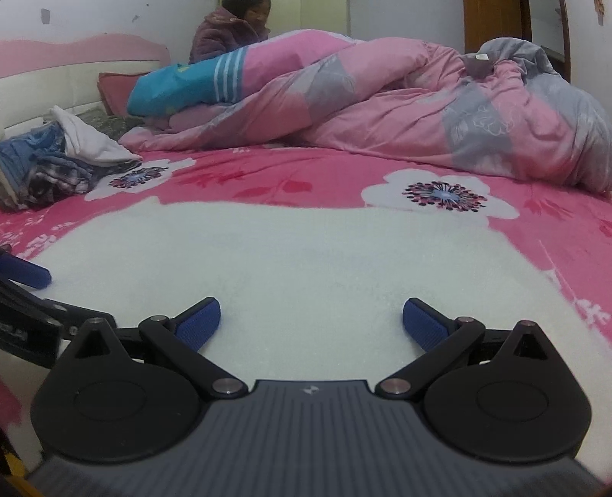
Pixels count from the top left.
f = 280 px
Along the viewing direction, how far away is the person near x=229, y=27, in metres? 0.860 m.
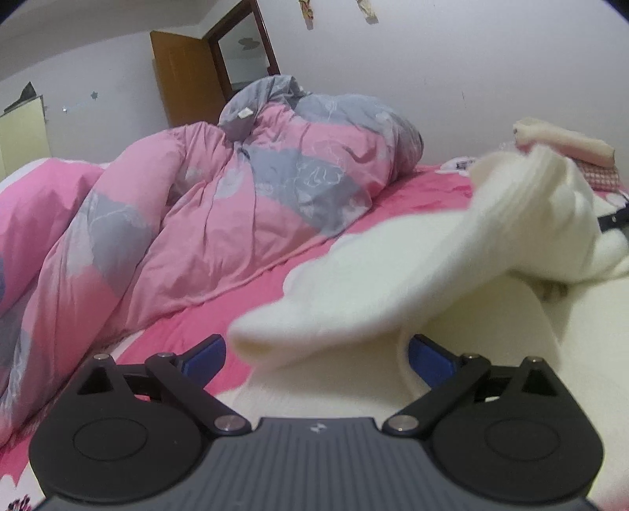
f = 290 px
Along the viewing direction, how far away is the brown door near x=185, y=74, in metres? 2.055 m.
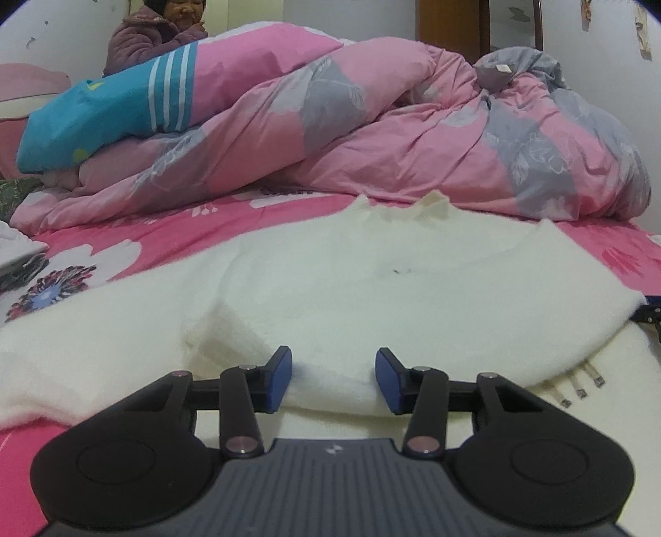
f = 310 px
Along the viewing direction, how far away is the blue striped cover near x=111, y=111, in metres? 0.351 m.
